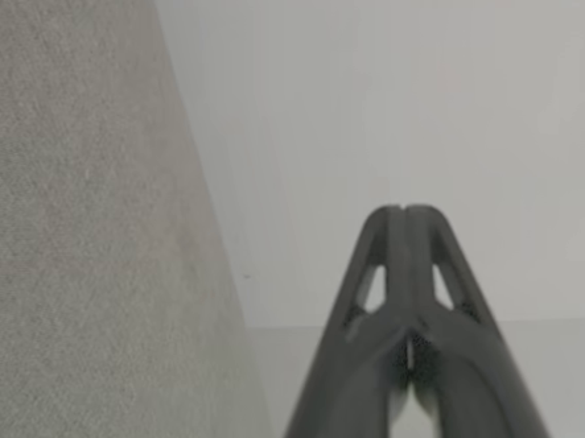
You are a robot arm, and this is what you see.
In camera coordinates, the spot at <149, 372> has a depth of 0.375 metres.
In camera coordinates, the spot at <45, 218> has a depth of 0.273 metres.
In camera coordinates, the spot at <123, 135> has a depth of 0.344 metres.
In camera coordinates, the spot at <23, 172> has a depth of 0.258 metres.
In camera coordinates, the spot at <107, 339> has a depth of 0.326 metres.
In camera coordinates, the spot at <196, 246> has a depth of 0.475 metres.
